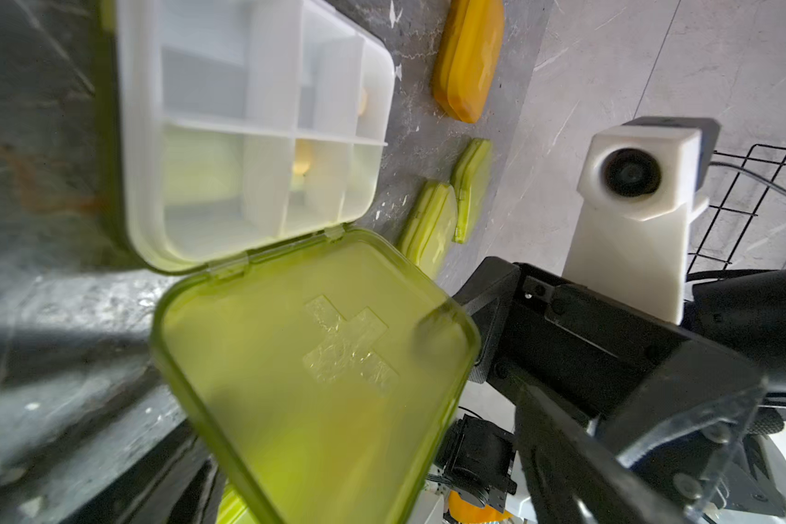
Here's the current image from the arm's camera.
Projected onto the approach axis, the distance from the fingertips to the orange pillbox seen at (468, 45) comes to 15.1 centimetres.
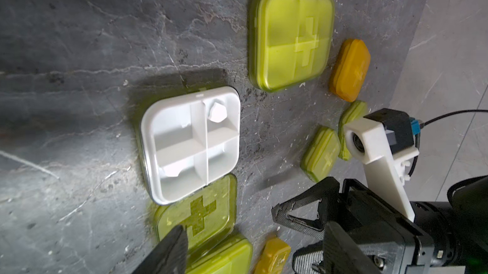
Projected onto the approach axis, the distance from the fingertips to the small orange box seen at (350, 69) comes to 20.2 centimetres.
